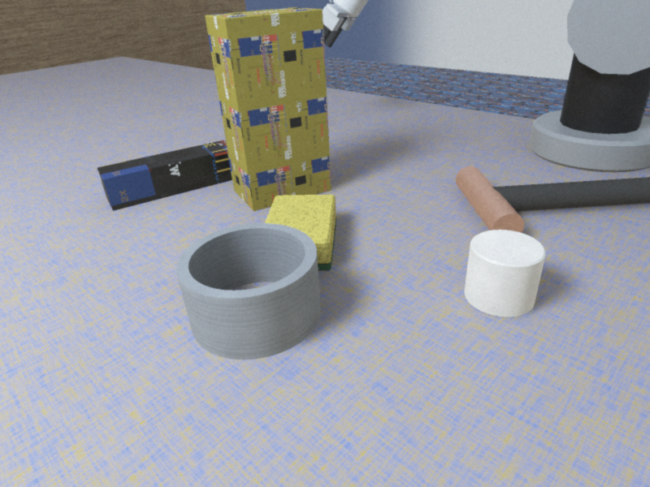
Q1. Estimate the camera's range to the point at (292, 50). Measure in centimetres. Answer in a sentence.
A1. The depth of the point at (292, 50) is 41.3 cm.

Q2. What's the distance between the point at (316, 415) and the point at (480, 303) in centimetres? Answer in a sentence.
A2. In the real scene, the point at (316, 415) and the point at (480, 303) are separated by 13.7 cm, point to point.

Q3. The box seen at (273, 101) or the point at (480, 303), farther from camera? Answer in a sentence.
A3. In this photo, of the box seen at (273, 101) and the point at (480, 303), the more distant one is the box seen at (273, 101).

Q4. Tell me the distance from the viewpoint to the hammer seen at (543, 196). Measure in centimetres. Answer in a sentence.
A4. The z-distance from the camera to the hammer seen at (543, 196) is 41.7 cm.

Q5. Tell me how far into the scene the point at (439, 148) sits, measured from the camera. Measure in centimetres. Answer in a sentence.
A5. The point at (439, 148) sits 59.8 cm from the camera.

Q6. Pick the farther one: the point at (316, 415) or the point at (602, 19). Answer in a sentence.
A6. Seen from the camera, of the point at (316, 415) and the point at (602, 19) the further one is the point at (602, 19).

Q7. Give me the range from the camera to the point at (624, 421). Measure in centimetres. Answer in a sentence.
A7. From the lens, the point at (624, 421) is about 23.2 cm away.

